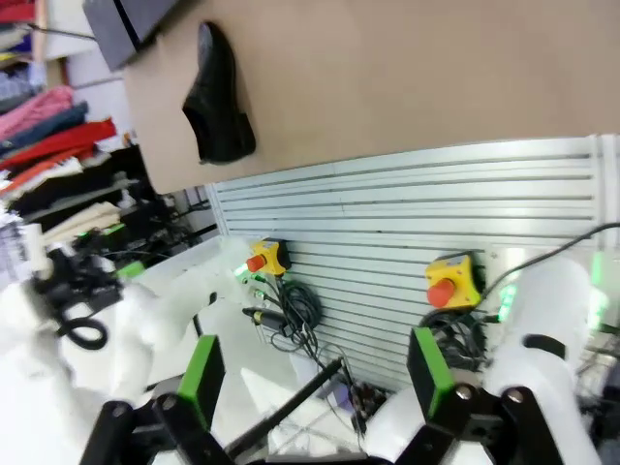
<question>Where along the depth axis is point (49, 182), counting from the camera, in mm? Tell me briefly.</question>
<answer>Point (49, 182) is at a depth of 1506 mm.</answer>
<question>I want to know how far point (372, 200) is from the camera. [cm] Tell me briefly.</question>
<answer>The camera is separated from point (372, 200) by 65.8 cm.</answer>
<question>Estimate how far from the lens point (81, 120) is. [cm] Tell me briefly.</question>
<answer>Point (81, 120) appears at a camera distance of 163.7 cm.</answer>
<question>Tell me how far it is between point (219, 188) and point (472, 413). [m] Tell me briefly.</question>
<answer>The distance of point (219, 188) from point (472, 413) is about 0.997 m.</answer>
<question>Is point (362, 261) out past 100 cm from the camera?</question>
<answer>No</answer>
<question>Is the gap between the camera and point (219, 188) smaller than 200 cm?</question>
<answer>Yes</answer>
